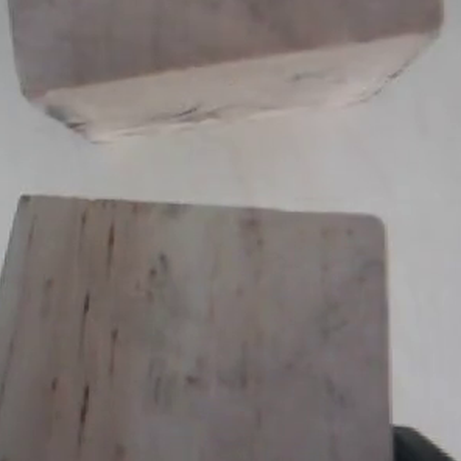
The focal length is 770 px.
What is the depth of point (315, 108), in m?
0.21
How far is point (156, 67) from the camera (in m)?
0.14
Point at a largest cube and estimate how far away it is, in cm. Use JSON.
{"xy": [215, 21], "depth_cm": 14.1}
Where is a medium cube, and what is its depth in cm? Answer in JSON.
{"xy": [176, 408], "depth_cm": 9.7}
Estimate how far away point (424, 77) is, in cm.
21.3
